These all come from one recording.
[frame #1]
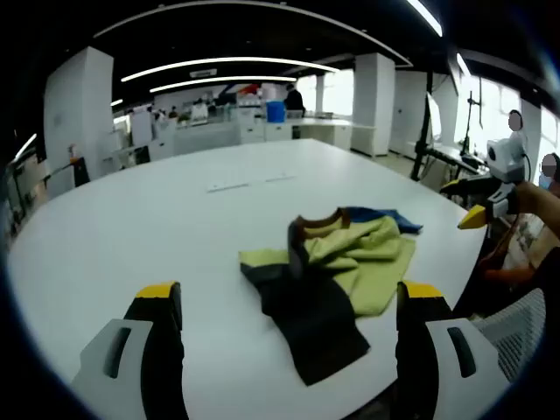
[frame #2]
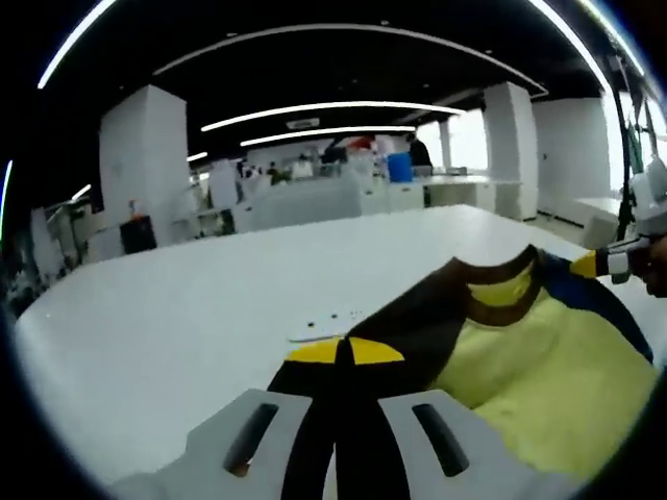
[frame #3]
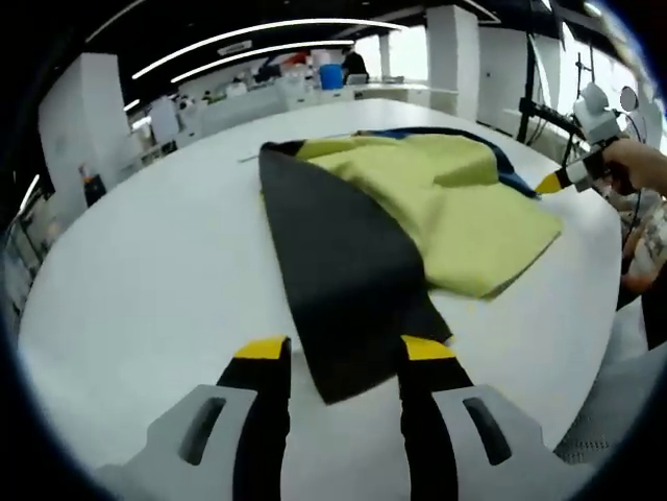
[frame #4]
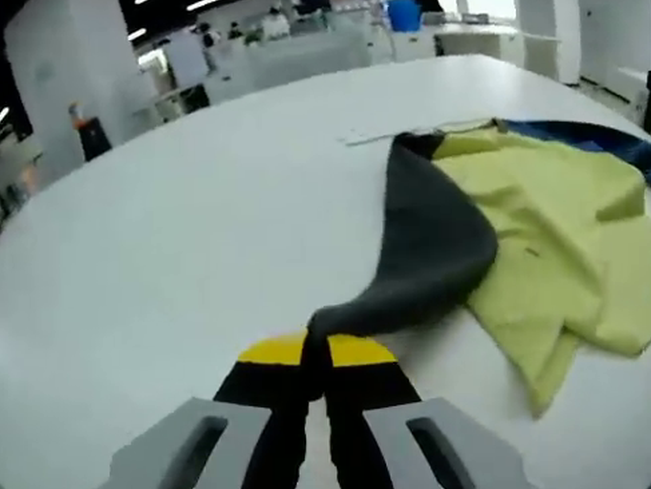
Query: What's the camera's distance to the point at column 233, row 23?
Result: The depth is 4.29 meters.
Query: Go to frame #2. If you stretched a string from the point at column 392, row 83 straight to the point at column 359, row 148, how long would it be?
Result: Roughly 2.26 meters.
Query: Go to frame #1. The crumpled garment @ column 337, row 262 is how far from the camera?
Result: I'd say 0.25 meters.
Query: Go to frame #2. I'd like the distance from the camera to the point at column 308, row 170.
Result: The point at column 308, row 170 sits about 5.51 meters away.
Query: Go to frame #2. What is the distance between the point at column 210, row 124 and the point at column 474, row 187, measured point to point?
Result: Around 5.43 meters, point to point.
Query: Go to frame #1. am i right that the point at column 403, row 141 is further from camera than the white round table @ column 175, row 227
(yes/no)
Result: yes
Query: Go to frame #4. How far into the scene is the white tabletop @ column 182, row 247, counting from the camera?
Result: I'd estimate 0.33 meters.
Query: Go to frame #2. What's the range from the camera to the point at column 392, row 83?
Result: Somewhere near 3.56 meters.
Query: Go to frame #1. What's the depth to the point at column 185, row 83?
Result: Approximately 4.43 meters.
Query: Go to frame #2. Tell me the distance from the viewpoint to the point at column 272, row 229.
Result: 0.81 meters or so.
